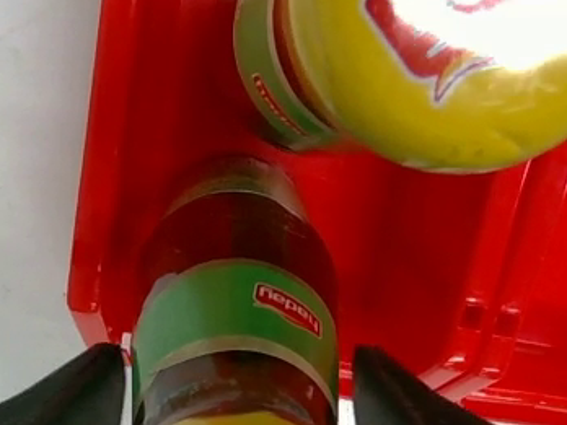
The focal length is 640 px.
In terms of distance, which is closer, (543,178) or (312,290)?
(312,290)

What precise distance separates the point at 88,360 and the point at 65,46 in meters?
0.145

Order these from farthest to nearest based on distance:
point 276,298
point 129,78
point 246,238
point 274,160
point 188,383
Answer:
point 274,160 > point 129,78 > point 246,238 > point 276,298 > point 188,383

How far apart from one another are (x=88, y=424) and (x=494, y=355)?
0.121 metres

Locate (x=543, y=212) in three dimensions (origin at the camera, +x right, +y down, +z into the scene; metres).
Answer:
(0.070, 0.000, 0.174)

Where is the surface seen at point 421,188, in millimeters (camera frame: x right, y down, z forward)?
(47, -8, 223)

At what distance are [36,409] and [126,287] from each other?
0.100 metres

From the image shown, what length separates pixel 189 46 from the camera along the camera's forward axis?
0.229 meters

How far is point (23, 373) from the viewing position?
0.844 feet

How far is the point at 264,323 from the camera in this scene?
10.1 centimetres

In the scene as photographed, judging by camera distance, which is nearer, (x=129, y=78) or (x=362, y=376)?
(x=362, y=376)

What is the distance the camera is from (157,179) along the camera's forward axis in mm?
226

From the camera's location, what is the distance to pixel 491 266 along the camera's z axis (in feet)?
0.580

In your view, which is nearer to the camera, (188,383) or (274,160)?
(188,383)

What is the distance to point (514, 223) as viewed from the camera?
175 millimetres

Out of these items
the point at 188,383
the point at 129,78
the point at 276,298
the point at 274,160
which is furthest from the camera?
the point at 274,160

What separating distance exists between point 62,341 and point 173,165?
0.088 meters

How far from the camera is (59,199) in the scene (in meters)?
0.244

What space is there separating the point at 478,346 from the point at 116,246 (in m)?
0.109

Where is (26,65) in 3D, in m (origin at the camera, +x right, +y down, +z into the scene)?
(-0.093, -0.053, 0.235)

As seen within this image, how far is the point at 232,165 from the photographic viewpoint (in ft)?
0.642

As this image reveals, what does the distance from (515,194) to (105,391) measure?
0.117m

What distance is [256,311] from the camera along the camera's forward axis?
0.104 m
